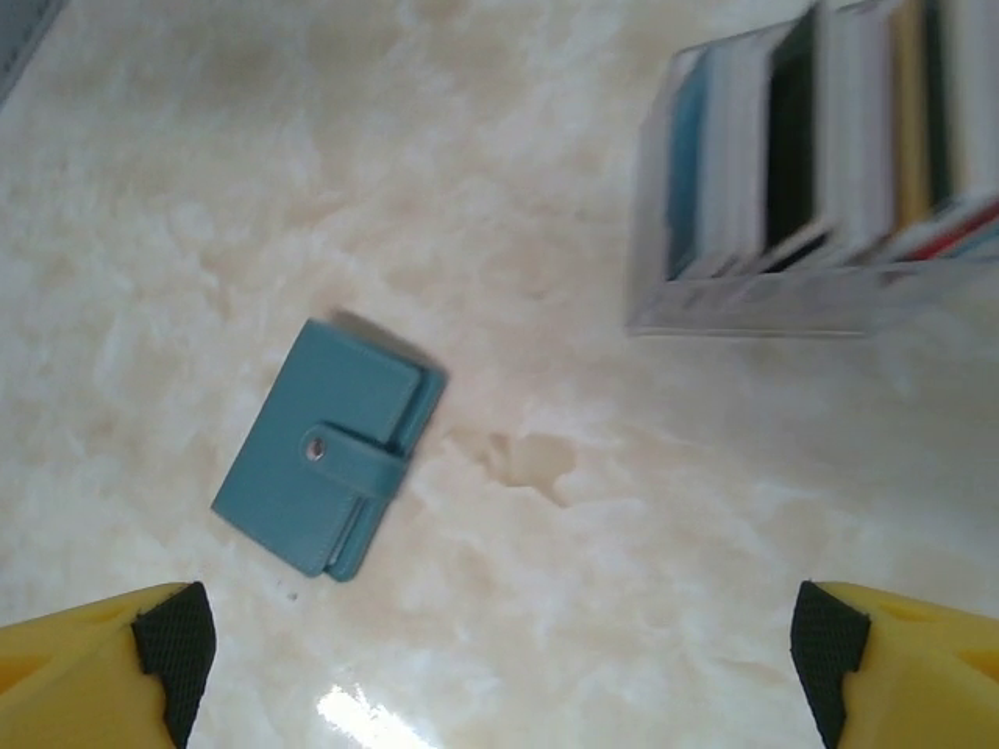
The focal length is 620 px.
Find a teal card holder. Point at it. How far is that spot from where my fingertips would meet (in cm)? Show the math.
Where the fingertips would meet: pixel (503, 613), depth ~ 9.3 cm
Teal card holder: pixel (314, 479), depth ~ 27.9 cm
Forward = object depth - fingertip depth = 27.9 - 9.3 = 18.6 cm
Right of the fingertips ~ -8.5 cm
Down from the fingertips ~ 0.9 cm
Distance = sqrt(forward**2 + right**2 + down**2) = sqrt(18.6**2 + (-8.5)**2 + 0.9**2) = 20.5 cm
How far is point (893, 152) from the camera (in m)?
0.184
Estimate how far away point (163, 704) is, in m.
0.082
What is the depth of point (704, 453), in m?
0.243
